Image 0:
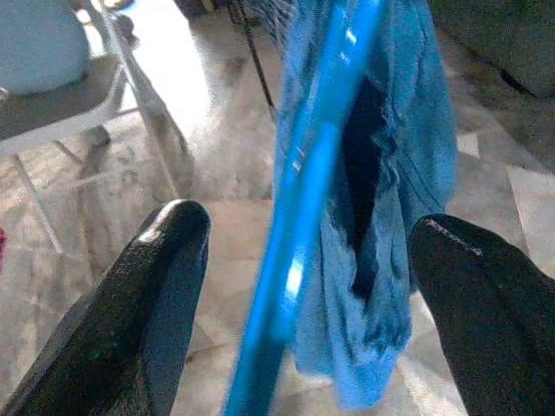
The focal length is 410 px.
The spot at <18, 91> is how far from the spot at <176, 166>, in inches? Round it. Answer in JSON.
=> {"result_in": 18}
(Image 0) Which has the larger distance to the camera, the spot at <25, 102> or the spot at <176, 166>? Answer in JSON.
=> {"result": "spot at <176, 166>"}
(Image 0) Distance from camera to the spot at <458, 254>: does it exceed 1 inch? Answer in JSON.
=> {"result": true}
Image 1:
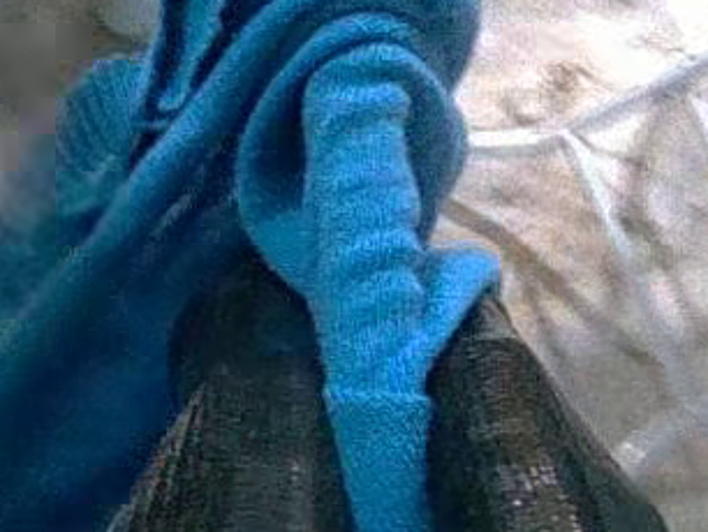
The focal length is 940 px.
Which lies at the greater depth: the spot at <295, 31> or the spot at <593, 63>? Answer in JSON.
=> {"result": "spot at <593, 63>"}
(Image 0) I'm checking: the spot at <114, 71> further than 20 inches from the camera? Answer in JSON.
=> {"result": true}
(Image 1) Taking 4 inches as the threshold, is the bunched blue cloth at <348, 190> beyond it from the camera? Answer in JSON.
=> {"result": false}
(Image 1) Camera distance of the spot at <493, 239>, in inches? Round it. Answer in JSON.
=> {"result_in": 41}
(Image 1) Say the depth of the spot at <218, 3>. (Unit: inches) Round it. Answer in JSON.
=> {"result_in": 3}
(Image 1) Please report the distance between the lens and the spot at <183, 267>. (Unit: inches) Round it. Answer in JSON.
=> {"result_in": 4}
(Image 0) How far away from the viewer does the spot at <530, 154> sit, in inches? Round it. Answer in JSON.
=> {"result_in": 42}
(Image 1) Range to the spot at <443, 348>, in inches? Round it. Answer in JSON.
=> {"result_in": 3}
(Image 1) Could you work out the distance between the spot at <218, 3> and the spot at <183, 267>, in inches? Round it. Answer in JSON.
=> {"result_in": 1}
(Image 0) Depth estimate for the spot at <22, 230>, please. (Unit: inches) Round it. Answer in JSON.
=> {"result_in": 49}
